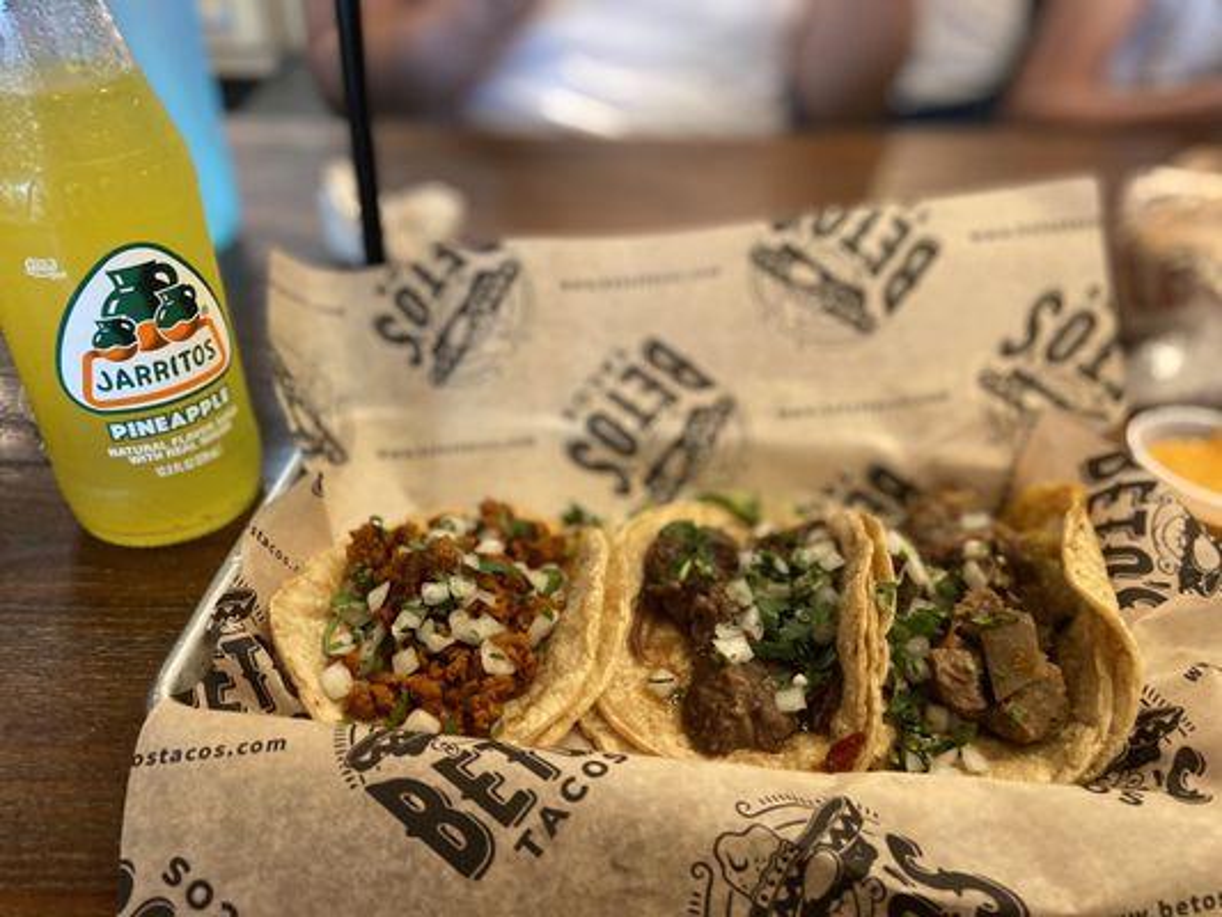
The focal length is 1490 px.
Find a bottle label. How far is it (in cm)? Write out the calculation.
Position in the image: (141, 333)
Endpoints: (63, 386), (207, 285)
Span in pixels = sqrt((207 - 63)^2 + (386 - 285)^2) = 176 px
Real span ≈ 5.1 cm
Distance = focal length * real span / span in pixels = 1490 * 5.1 / 176 = 43.2 cm
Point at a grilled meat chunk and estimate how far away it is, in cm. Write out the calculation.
Position in the image: (734, 709)
Endpoints: (688, 691), (794, 732)
Span in pixels = sqrt((794 - 688)^2 + (732 - 691)^2) = 114 px
Real span ≈ 3.4 cm
Distance = focal length * real span / span in pixels = 1490 * 3.4 / 114 = 44.4 cm
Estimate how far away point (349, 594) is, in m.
0.462
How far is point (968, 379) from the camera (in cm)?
56.5
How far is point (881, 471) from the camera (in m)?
0.564
